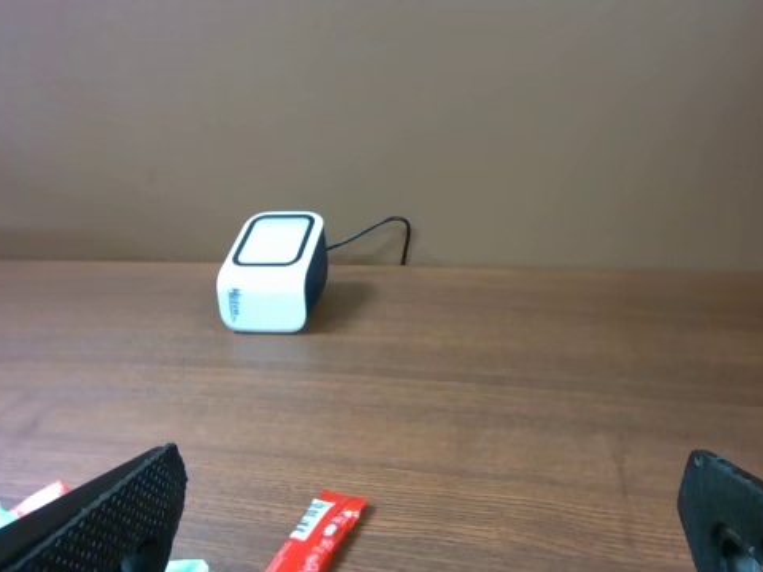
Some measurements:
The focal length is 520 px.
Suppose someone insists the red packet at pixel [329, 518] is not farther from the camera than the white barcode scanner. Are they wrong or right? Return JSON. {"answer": "right"}
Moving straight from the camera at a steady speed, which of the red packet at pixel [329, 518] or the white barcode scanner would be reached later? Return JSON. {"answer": "the white barcode scanner"}
